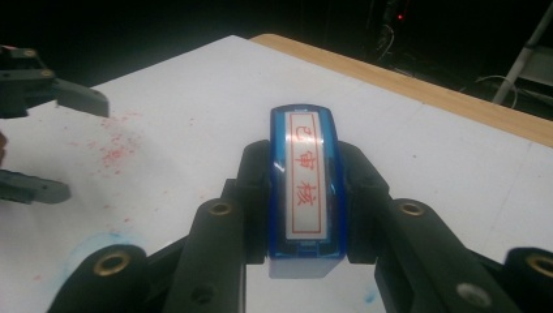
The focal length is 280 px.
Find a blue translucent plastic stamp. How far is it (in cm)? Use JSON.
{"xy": [308, 196], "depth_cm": 8.4}
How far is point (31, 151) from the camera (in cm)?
32.3
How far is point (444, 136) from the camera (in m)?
0.324
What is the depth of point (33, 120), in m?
0.369
